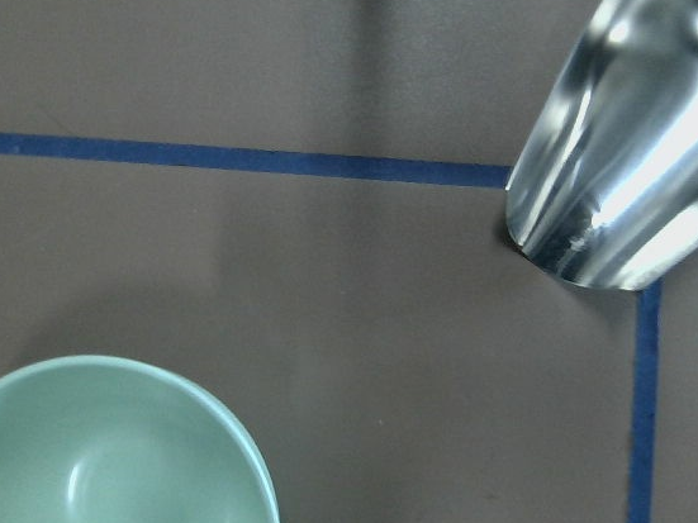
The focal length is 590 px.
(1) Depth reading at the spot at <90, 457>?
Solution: 10.1 inches
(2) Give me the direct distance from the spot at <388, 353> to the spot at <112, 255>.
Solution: 5.2 inches
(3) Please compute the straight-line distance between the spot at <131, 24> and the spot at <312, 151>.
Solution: 4.1 inches
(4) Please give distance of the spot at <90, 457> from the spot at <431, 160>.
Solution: 7.8 inches
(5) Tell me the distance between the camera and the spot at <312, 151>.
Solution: 10.5 inches
